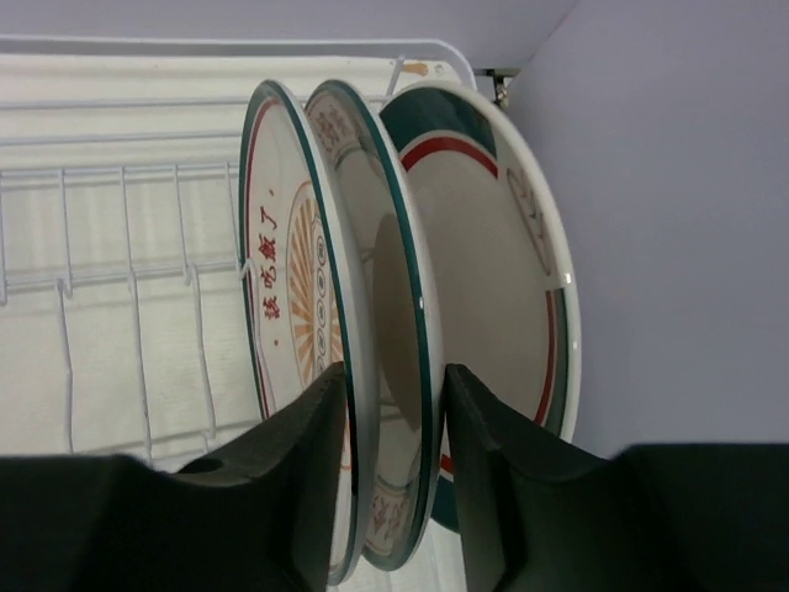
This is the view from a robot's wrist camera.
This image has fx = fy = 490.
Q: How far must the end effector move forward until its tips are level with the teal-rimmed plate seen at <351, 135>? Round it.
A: Roughly 6 centimeters
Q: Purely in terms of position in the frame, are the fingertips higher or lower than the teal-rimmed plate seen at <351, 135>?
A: Lower
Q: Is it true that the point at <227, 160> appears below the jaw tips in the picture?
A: No
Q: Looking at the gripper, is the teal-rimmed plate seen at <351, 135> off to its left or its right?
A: Left
